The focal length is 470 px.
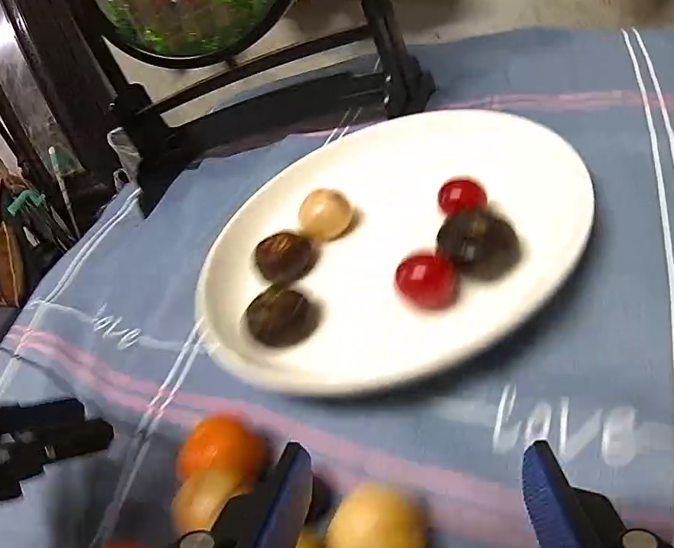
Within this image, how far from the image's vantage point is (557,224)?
244mm

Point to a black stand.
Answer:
(271, 86)

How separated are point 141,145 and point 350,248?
0.39 metres

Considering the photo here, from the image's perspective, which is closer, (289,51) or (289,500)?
(289,500)

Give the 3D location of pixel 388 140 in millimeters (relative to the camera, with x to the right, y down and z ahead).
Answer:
(39, -110, 374)

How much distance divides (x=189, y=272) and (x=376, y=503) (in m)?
0.29

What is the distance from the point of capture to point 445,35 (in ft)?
3.23

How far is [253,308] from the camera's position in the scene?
27.5cm

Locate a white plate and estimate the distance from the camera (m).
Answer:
(547, 177), 0.272 m

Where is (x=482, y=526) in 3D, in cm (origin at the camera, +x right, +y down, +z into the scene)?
(5.5, 9.9, 16.0)

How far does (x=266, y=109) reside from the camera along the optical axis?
1.639 ft

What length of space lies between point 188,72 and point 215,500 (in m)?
1.45

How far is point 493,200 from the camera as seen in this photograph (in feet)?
0.98

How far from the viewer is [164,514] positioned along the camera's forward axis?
235mm

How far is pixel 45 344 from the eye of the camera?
436mm

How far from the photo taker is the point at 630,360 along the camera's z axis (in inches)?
6.96

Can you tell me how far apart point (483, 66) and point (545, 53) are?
0.07 metres

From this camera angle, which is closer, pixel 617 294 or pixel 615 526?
pixel 615 526

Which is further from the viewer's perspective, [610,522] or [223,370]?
[223,370]
